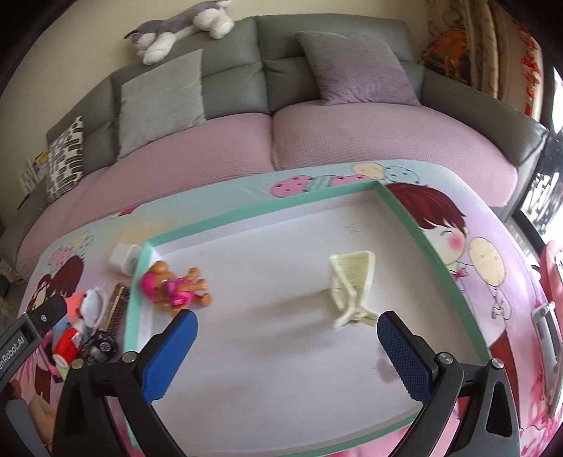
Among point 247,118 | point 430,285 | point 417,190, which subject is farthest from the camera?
point 247,118

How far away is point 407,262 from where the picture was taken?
19.0 centimetres

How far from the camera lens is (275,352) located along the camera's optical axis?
0.16 meters

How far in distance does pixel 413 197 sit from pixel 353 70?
2.044ft

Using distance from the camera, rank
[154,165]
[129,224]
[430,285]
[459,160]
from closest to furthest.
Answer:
[430,285] → [129,224] → [459,160] → [154,165]

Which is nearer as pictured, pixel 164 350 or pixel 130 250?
pixel 164 350

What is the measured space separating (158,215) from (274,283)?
9.48 inches

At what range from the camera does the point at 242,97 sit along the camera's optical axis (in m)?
0.70

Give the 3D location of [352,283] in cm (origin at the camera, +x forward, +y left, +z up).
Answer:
(13.5, -4.4, -2.3)

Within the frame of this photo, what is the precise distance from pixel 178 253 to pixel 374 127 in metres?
0.48

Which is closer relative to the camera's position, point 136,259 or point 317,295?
point 317,295

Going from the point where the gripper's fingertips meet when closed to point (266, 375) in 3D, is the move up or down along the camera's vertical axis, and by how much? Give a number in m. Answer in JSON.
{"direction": "down", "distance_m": 0.063}

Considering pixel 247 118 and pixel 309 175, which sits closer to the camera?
pixel 309 175

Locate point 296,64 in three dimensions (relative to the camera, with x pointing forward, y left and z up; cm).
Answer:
(62.7, -4.2, 72.6)

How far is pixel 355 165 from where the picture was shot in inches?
12.64

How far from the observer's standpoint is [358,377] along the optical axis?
0.14 m

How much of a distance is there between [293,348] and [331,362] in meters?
0.03

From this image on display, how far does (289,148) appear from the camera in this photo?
0.43 meters

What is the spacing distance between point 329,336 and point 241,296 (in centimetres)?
8.7

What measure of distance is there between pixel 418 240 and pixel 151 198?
46.1 centimetres

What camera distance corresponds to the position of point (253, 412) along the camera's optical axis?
0.424ft

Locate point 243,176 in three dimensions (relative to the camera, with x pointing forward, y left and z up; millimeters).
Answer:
(393, 80, 138)

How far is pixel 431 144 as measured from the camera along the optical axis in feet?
1.23

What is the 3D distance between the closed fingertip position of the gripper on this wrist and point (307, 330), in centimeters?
5.2

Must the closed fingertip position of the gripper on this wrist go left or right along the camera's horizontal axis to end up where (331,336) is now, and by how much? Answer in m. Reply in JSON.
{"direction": "right", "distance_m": 0.036}

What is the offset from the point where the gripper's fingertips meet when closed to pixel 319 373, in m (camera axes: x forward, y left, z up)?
(0.014, -0.025, -0.059)

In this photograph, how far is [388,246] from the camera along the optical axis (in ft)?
0.68
